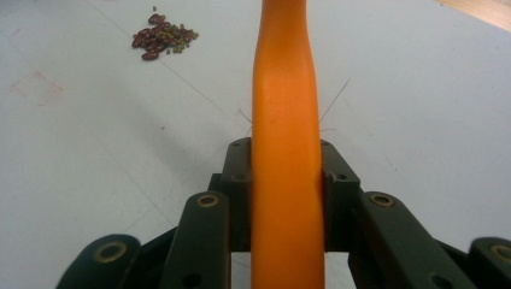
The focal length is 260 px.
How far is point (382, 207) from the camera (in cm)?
6.7
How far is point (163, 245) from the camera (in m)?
0.066
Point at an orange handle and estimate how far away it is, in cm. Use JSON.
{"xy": [288, 247], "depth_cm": 7.6}
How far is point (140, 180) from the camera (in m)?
0.200
